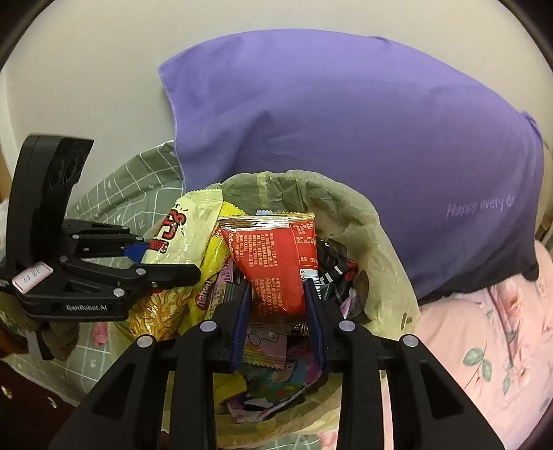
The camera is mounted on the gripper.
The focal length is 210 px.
[request] Kindly provide the distance between the red foil wrapper located at column 277, row 263 and the spot at pixel column 317, row 56.
[reply] 10.1 in
[request] Can you measure the dark wrapper located at column 332, row 267 to the pale yellow-green plastic bag located at column 373, row 242?
[reply] 1.3 in
[request] Which object has the greater depth, the dark wrapper located at column 332, row 267 or the spot at pixel column 254, row 132?
[reply] the spot at pixel column 254, row 132
[request] Guess how far the pale yellow-green plastic bag located at column 373, row 242 is from the lens.
[reply] 4.5 in
[request] How far apart, point to point, are the spot at pixel column 254, row 132 and the spot at pixel column 263, row 314?
[reply] 7.8 in
